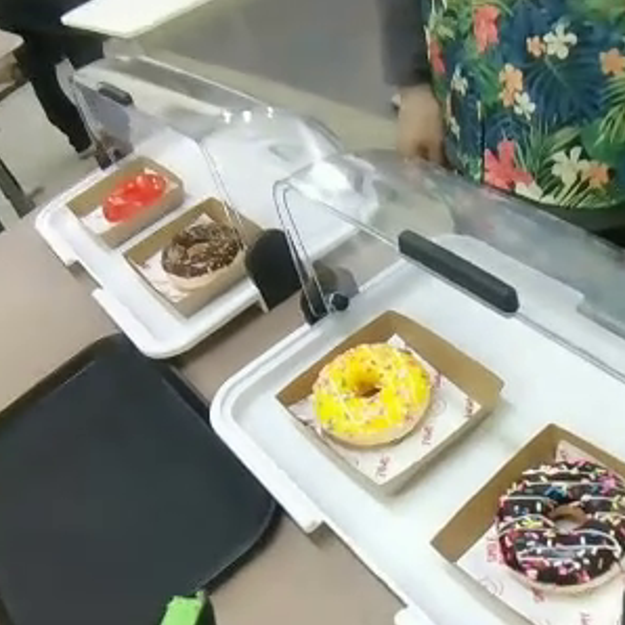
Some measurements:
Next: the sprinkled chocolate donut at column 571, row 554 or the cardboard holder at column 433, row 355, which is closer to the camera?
Weighing the sprinkled chocolate donut at column 571, row 554 against the cardboard holder at column 433, row 355 for camera distance, the nearer is the sprinkled chocolate donut.

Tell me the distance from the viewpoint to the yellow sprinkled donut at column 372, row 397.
From the lens, the yellow sprinkled donut at column 372, row 397 is about 58.1 centimeters away.

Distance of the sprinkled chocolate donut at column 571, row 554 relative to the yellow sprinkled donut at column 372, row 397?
Taking depth into account, the yellow sprinkled donut at column 372, row 397 and the sprinkled chocolate donut at column 571, row 554 are 20.5 centimeters apart.

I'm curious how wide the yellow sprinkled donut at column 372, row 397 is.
In reality, the yellow sprinkled donut at column 372, row 397 is 8.9 centimeters wide.

